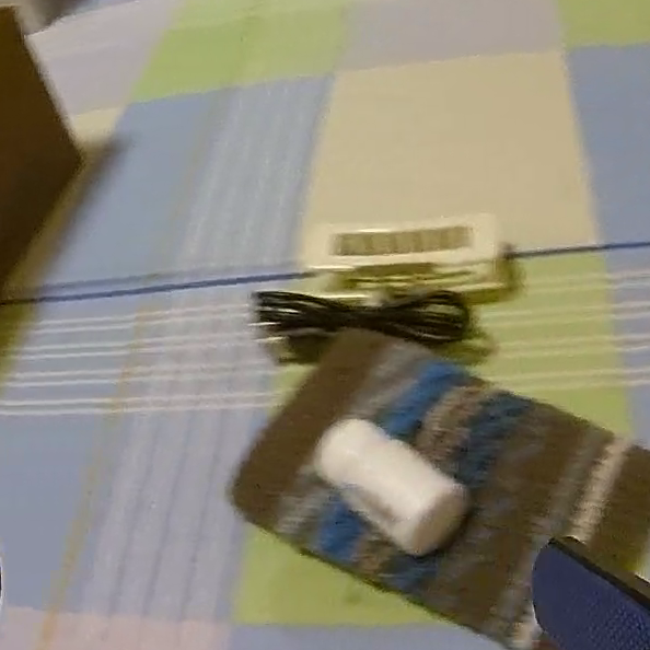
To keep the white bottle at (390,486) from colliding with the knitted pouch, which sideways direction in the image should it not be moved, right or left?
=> right
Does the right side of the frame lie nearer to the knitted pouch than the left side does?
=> yes
